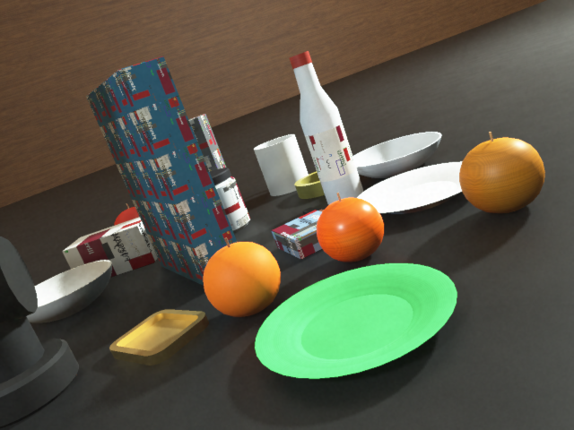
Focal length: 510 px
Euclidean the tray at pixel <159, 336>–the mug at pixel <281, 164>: 50 cm
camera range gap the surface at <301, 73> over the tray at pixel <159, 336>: 21 cm
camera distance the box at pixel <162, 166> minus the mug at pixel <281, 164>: -38 cm
